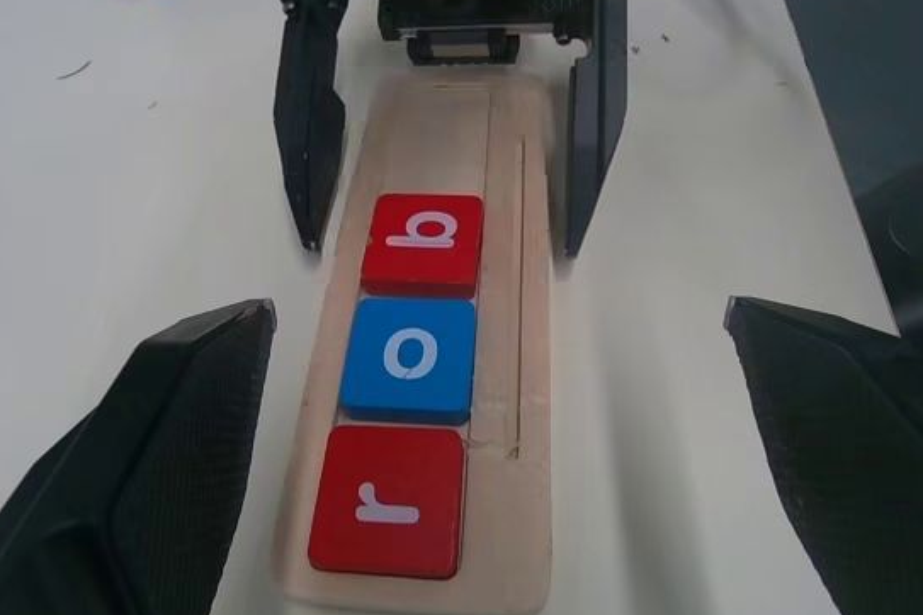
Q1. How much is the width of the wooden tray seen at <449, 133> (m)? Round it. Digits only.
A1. 0.06

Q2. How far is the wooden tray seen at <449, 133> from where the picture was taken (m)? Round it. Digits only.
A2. 0.22

